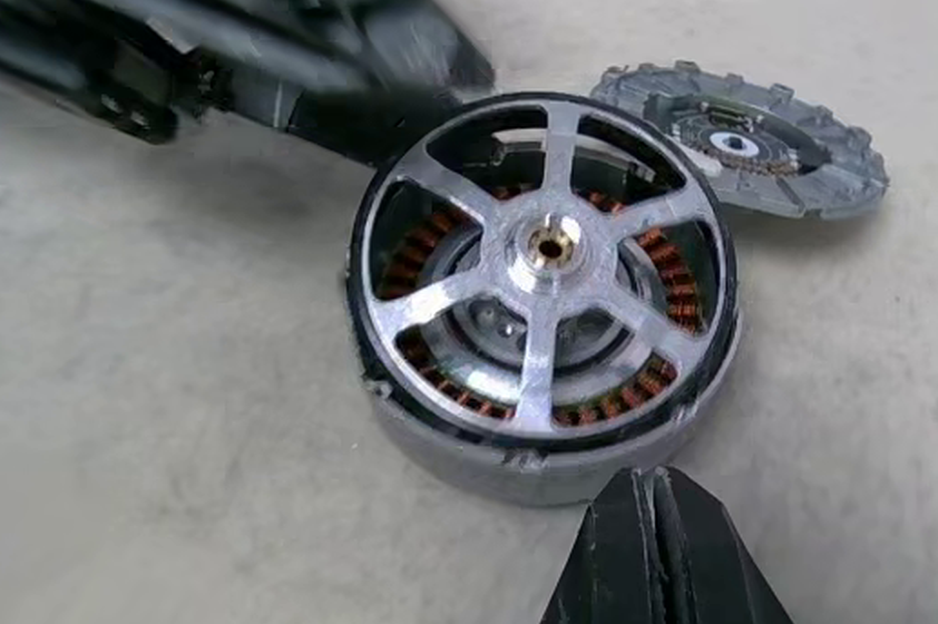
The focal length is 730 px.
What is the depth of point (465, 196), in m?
0.145
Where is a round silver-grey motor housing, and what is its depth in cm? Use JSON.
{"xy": [545, 314], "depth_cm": 13.8}
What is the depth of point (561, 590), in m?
0.078
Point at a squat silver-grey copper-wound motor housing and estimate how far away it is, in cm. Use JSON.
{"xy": [773, 153], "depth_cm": 20.7}
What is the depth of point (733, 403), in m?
0.167
